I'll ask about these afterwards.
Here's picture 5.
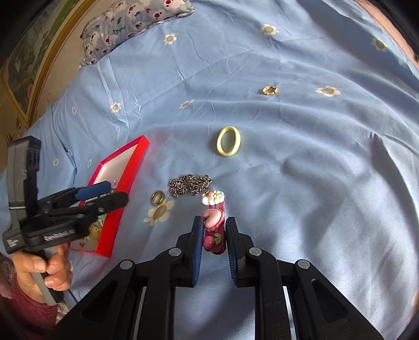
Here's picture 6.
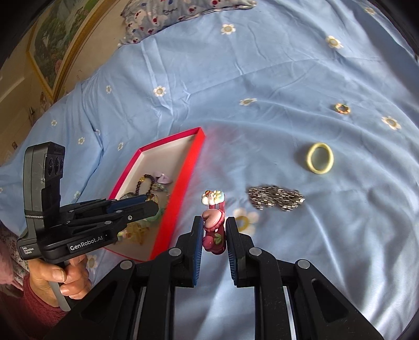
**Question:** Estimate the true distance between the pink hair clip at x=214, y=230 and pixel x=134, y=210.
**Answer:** 98 millimetres.

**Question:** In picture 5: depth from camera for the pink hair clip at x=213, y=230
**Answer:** 112 millimetres.

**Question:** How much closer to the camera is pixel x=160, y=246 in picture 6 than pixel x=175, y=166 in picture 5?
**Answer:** 65 millimetres.

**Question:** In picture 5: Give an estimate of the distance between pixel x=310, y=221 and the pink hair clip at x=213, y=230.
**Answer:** 75 millimetres.

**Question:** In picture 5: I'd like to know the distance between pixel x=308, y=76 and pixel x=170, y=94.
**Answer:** 395 millimetres.

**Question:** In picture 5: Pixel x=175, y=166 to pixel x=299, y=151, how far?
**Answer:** 178 millimetres.

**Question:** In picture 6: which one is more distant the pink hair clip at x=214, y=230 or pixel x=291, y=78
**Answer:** Pixel x=291, y=78.

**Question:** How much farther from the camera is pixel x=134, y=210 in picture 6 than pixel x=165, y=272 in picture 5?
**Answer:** 99 millimetres.

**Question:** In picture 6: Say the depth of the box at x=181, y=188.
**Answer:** 251 millimetres.

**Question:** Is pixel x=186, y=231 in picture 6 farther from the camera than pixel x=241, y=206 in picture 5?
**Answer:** Yes.

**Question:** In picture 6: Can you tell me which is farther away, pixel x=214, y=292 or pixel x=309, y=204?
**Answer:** Pixel x=309, y=204.

